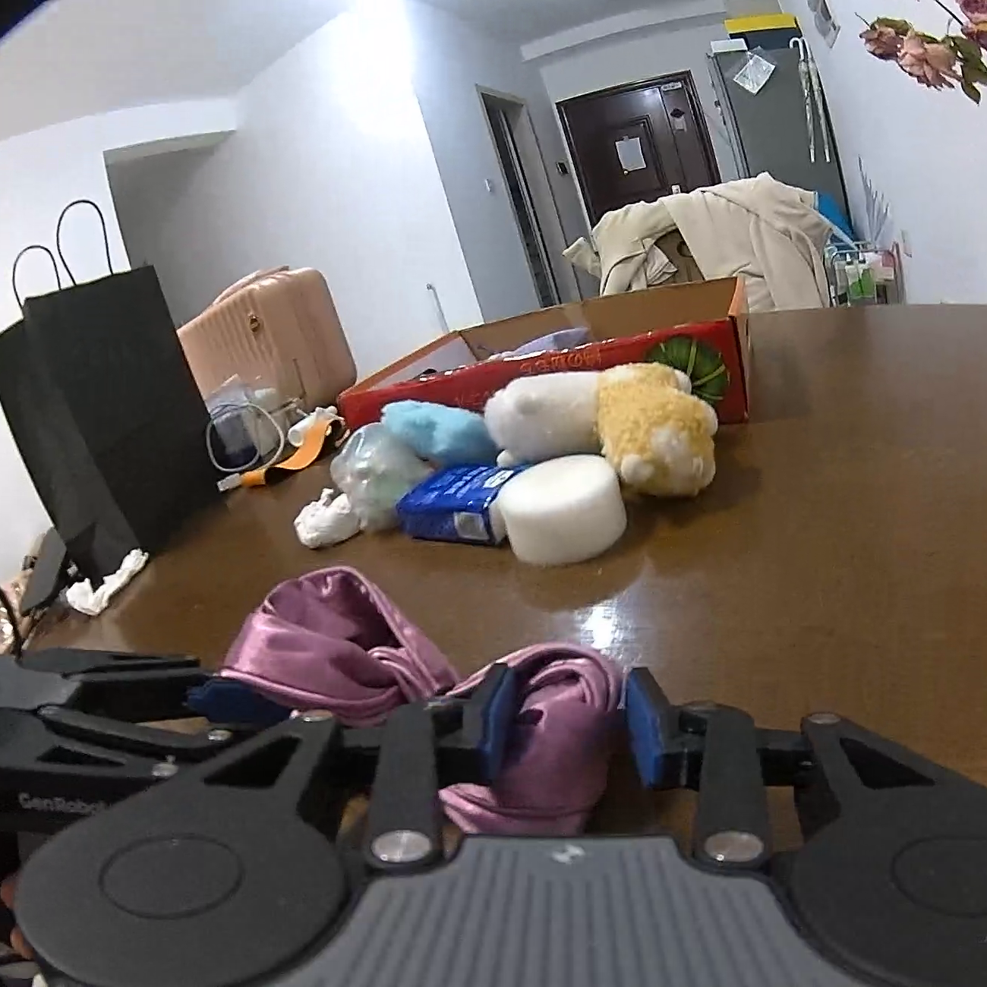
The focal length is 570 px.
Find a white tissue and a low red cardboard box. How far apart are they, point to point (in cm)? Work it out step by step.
White tissue: at (562, 509), depth: about 25.7 cm
Low red cardboard box: at (689, 327), depth: about 32.6 cm
Offset across the image: about 14.2 cm
Depth offset = 32.6 - 25.7 = 6.9 cm
Distance = sqrt(offset across the image^2 + depth offset^2) = sqrt(14.2^2 + 6.9^2) = 15.8 cm
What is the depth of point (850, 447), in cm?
29.2
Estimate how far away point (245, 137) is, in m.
2.414
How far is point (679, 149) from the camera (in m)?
3.705
